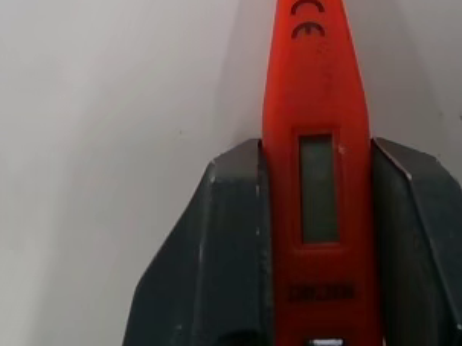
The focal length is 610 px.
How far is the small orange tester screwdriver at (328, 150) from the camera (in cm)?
8.7
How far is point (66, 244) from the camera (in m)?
0.099
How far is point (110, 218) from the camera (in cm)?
10.0
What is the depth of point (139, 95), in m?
0.105
